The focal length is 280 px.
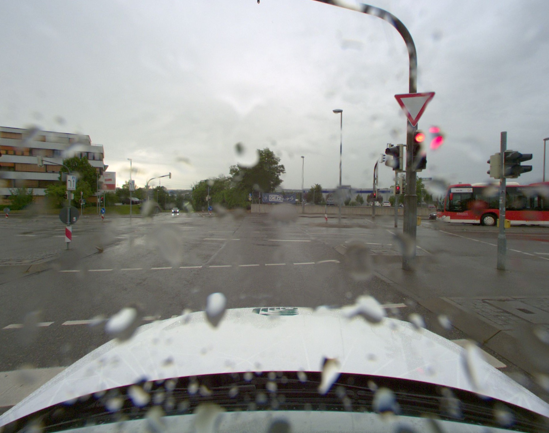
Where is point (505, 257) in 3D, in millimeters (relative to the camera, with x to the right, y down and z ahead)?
(2458, 430, 3036)

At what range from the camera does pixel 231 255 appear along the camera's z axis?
8.33 m

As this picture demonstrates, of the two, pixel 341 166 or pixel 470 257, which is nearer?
pixel 470 257

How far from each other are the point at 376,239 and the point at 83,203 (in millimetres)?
55211

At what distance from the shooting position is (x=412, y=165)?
6107 millimetres

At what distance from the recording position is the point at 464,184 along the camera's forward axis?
19731 millimetres

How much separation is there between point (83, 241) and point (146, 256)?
8.28ft

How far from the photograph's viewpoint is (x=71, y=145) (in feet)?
191

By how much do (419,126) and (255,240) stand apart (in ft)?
24.4

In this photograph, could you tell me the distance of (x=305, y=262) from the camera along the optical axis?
7.24 meters

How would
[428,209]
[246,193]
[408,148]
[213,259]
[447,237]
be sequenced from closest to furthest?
[408,148]
[213,259]
[447,237]
[428,209]
[246,193]

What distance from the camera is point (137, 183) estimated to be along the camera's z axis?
38.7 m

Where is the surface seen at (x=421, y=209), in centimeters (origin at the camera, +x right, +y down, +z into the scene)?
(1691, -79, 3233)

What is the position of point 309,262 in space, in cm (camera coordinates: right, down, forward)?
(88, 115, 716)

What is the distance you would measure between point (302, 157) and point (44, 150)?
5425cm

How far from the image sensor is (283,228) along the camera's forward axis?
17.1 meters

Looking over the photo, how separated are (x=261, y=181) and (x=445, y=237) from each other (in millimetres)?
38177

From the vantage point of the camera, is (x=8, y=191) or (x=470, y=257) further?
(x=8, y=191)

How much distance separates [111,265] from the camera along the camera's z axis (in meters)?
7.31

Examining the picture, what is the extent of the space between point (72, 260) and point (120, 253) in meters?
1.38

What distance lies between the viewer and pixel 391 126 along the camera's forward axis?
6.39m

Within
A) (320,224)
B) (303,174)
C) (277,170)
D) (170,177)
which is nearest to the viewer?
(320,224)
